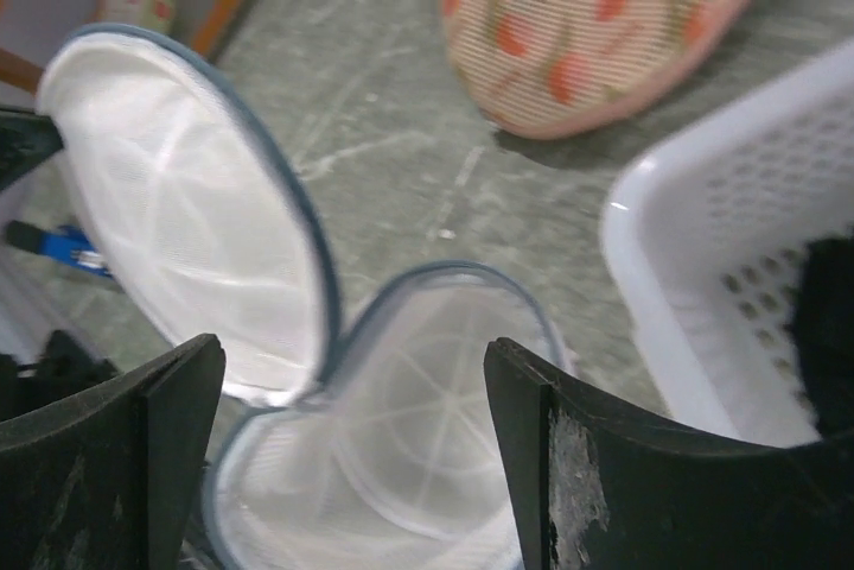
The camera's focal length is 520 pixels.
> Left or right: where is the white basket at (750, 184) relative to the jaws?
Pretty sure it's right.
> Along the approach direction, how far must the gripper still advance to reach the white basket at (750, 184)? I need it in centimetres.
Approximately 9.3 cm.
